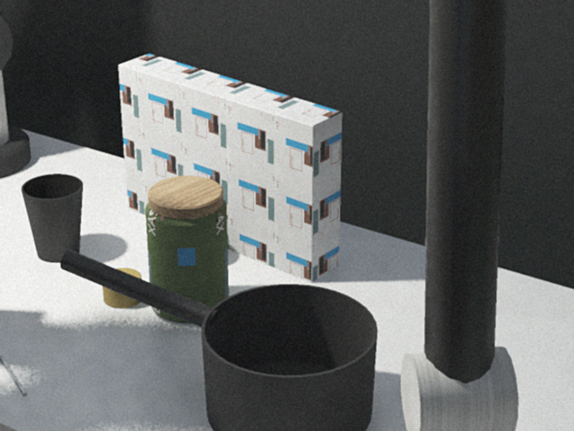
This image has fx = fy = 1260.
the cup at (54, 214) z distance from camera (metres): 1.49
farther from lens, the spot at (265, 201) or the spot at (207, 338): spot at (265, 201)
depth at the jar at (187, 240) (metres): 1.35
